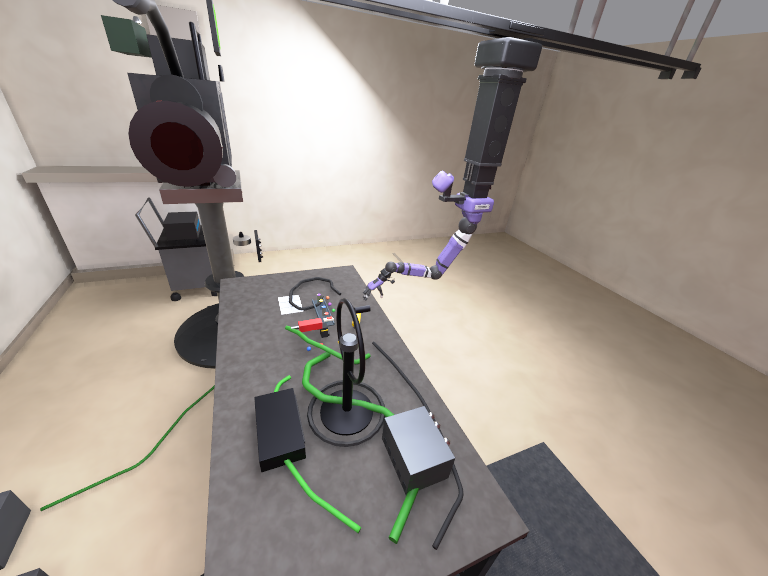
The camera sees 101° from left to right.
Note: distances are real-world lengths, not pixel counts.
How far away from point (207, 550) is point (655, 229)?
17.198 ft

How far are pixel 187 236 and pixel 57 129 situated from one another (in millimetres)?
1697

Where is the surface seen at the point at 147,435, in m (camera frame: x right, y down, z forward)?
(-1.629, 1.016, 2.169)

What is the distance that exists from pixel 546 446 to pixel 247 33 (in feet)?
16.035

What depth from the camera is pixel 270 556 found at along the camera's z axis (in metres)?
1.054

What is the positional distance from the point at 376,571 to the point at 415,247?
4.614 meters

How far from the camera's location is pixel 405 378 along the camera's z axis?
175.4 cm

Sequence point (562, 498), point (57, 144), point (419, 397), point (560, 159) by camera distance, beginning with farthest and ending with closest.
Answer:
point (560, 159)
point (57, 144)
point (562, 498)
point (419, 397)

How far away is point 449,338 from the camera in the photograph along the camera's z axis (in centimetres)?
333.9

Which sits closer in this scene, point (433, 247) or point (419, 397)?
point (419, 397)

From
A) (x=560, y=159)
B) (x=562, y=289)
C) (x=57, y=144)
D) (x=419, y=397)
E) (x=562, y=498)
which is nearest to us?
(x=419, y=397)

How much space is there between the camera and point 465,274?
15.198 feet

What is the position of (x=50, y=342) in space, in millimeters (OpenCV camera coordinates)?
(-2986, 488, 2819)

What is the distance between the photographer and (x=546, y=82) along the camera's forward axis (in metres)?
5.050

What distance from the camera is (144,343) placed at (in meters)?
2.905

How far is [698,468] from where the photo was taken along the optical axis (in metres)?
2.304

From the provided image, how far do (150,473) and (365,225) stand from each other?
4.011 m

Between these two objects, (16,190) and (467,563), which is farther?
(16,190)

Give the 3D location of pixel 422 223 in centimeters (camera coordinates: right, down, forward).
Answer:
(67.6, -113.3, 552.9)

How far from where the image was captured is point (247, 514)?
115.2 centimetres

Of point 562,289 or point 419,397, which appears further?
point 562,289

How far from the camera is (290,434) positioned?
4.417ft

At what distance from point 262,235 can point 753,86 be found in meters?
5.725
